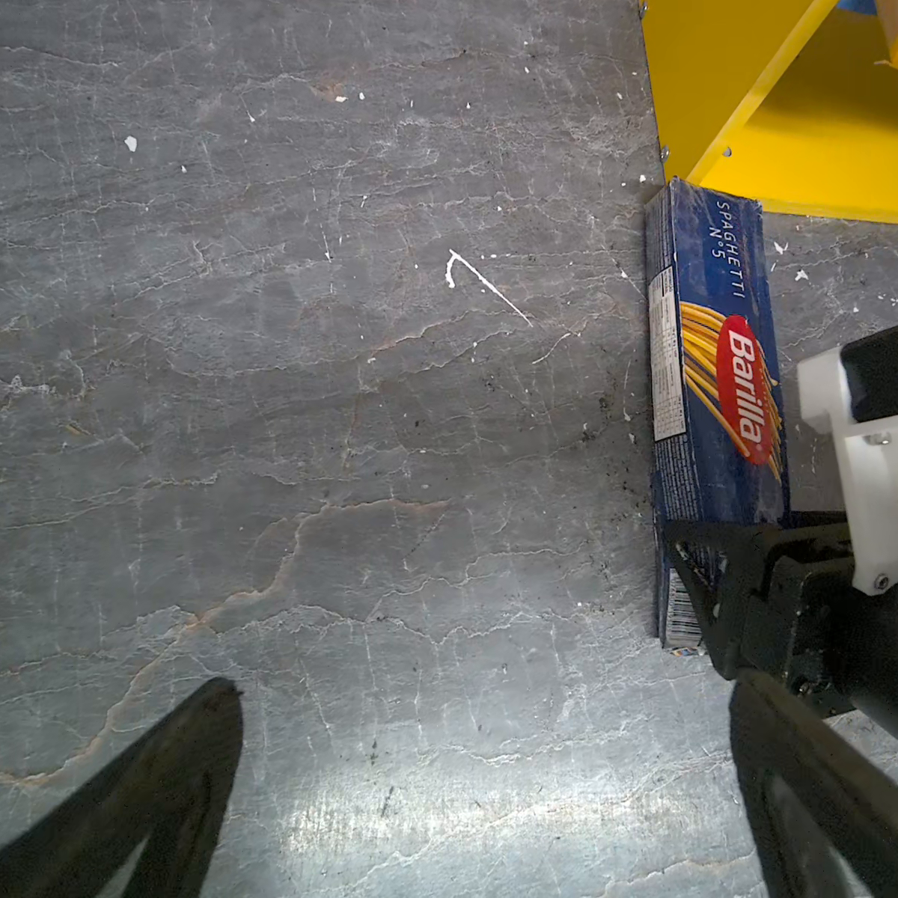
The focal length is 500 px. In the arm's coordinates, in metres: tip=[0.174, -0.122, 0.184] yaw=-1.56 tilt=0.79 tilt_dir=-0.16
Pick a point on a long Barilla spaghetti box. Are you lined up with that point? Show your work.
Long Barilla spaghetti box: at (720, 462)
Going straight down, the gripper lands at: (424, 643)
Gap right in the picture ≈ 0.155 m
Gap up in the picture ≈ 0.085 m
Picture right, in the arm's axes = (cos(yaw), sin(yaw)) = (cos(-1.56), sin(-1.56)) = (0.011, -1.000)
Picture up, in the arm's axes = (-sin(yaw), cos(yaw)) = (1.000, 0.011)
Move = gap right × picture right + gap up × picture up = 0.155 × (0.011, -1.000) + 0.085 × (1.000, 0.011) = (0.087, -0.154) m
Target = tip + move = (0.174, -0.122) + (0.087, -0.154) = (0.261, -0.276) m
Distance to move = √(0.087² + (-0.154)²) = 0.177 m
Lined up (within 0.02 m)? 0.177 ≥ 0.02, so no
